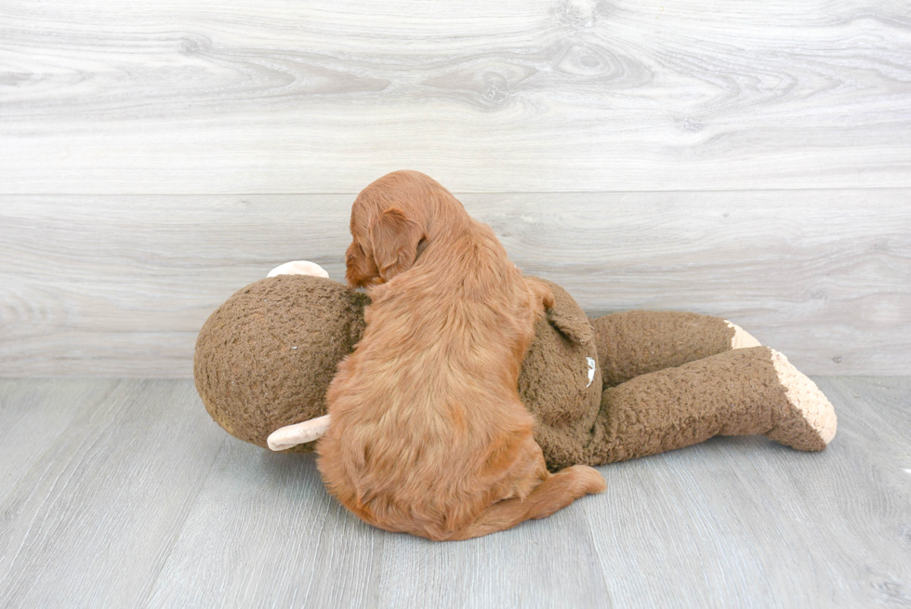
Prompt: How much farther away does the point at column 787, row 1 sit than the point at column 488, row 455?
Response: About 178 mm further away.

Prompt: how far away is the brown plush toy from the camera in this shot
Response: 761 mm from the camera.

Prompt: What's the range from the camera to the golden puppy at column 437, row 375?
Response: It's about 669 mm away.

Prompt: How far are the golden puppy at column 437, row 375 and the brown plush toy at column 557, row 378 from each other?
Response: 140 mm

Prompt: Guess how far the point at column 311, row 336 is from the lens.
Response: Estimated at 729 mm.

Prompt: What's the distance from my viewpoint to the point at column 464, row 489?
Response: The point at column 464, row 489 sits about 672 mm away.

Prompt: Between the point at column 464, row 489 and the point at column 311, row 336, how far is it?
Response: Straight line: 186 mm.

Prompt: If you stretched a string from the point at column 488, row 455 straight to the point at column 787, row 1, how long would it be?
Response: About 553 mm.

